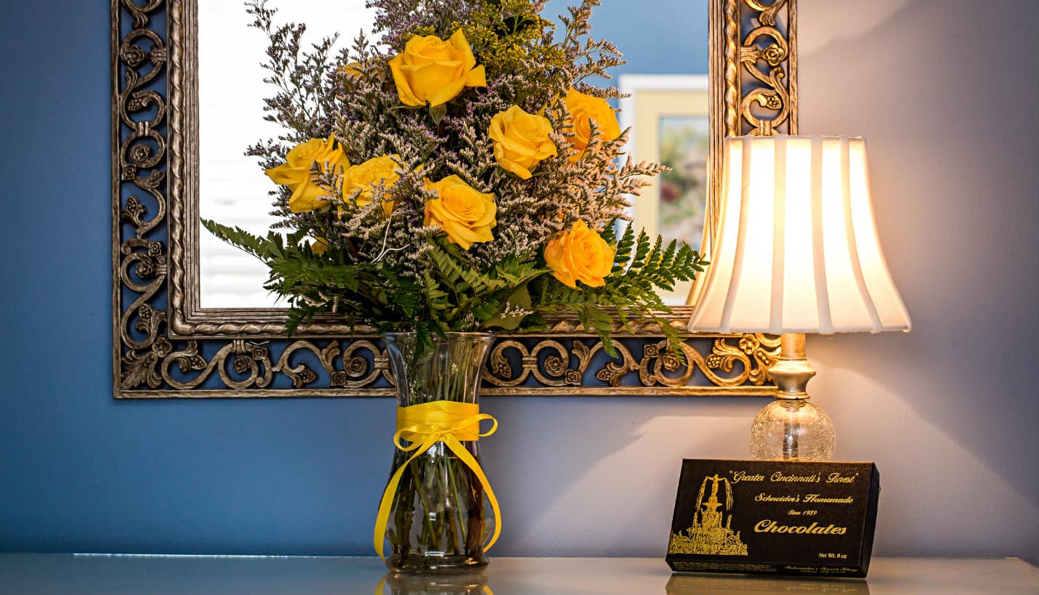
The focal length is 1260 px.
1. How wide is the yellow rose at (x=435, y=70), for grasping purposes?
7.4 centimetres
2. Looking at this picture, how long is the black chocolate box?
18.4 centimetres
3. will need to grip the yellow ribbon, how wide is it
10.7 centimetres
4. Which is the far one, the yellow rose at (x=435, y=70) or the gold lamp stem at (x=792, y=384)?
The gold lamp stem
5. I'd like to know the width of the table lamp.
16.5 centimetres
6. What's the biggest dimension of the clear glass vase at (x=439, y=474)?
20.8 centimetres
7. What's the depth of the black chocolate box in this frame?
113.9 centimetres
